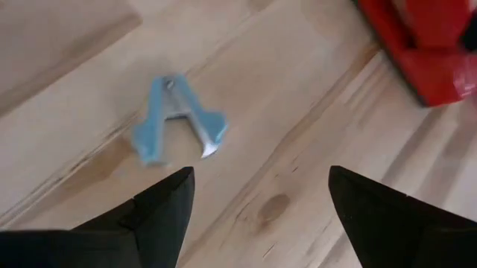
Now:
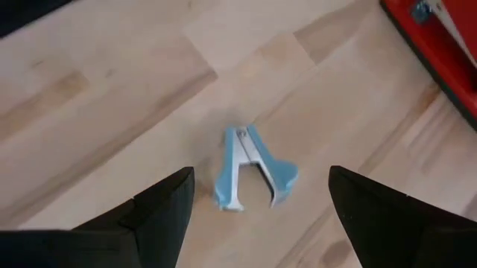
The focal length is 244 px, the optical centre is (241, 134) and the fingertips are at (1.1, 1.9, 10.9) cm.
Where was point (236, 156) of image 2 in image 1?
[163, 108]
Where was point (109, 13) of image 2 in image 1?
out of view
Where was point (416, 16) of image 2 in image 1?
out of view
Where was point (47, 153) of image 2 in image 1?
out of view
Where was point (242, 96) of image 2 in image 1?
[172, 44]
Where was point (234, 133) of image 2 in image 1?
[160, 83]
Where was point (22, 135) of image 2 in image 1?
out of view
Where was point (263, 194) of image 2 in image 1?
[191, 146]
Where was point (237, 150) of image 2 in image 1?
[164, 101]
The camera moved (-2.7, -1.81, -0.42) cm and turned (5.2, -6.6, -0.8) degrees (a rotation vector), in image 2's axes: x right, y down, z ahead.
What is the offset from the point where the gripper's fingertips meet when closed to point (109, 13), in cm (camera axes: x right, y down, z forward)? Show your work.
Same point in image 1: out of view, so can't triangulate
Depth by eye: about 16.0 cm
Right of the camera: about -8.8 cm
Down from the camera: about -8.1 cm
Offset = (right, down, depth) - fingertips = (-8.8, -8.1, 16.0) - (1.1, 1.9, 10.9) = (-9.9, -10.0, 5.1) cm
Between the fingers? no
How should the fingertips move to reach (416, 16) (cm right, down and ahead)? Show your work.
Same point in image 1: out of view, so can't triangulate
Depth by eye: about 20.9 cm
Right of the camera: about 15.2 cm
Down from the camera: about -10.3 cm
Offset = (right, down, depth) - fingertips = (15.2, -10.3, 20.9) - (1.1, 1.9, 10.9) = (14.1, -12.2, 10.0) cm
Between the fingers? no
